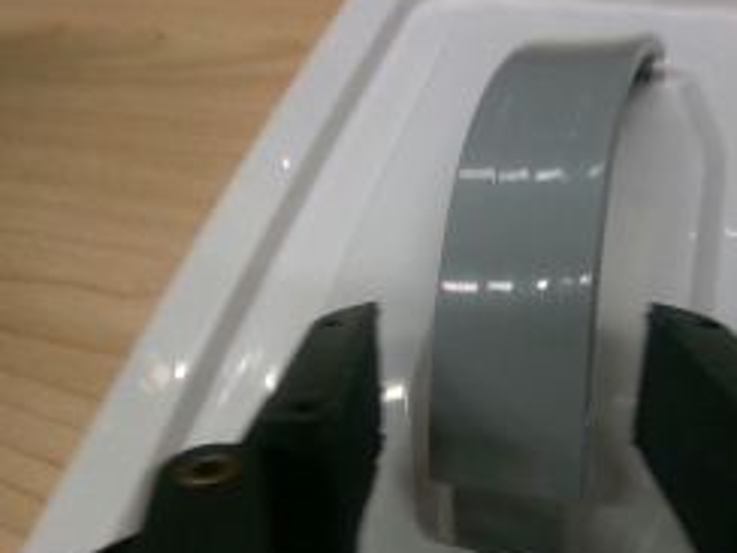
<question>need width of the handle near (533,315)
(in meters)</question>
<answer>about 0.024 m</answer>
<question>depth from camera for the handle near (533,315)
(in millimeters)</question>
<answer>about 97 mm</answer>
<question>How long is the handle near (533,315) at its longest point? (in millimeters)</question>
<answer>about 92 mm</answer>
